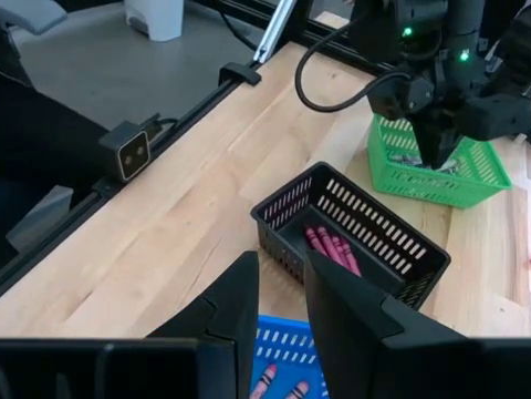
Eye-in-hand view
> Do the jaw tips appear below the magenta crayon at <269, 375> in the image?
no
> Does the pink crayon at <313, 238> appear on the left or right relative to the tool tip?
right
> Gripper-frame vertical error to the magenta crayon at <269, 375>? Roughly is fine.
16 cm down
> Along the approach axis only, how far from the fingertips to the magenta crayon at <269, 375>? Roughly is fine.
11 cm
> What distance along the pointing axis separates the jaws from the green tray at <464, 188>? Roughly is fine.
30 cm
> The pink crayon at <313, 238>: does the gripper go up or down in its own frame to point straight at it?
down
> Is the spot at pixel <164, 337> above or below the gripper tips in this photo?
below
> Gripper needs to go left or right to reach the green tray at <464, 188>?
right
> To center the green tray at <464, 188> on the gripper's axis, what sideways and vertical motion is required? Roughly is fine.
23 cm right, 7 cm down
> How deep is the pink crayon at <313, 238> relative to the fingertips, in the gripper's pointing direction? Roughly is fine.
23 cm
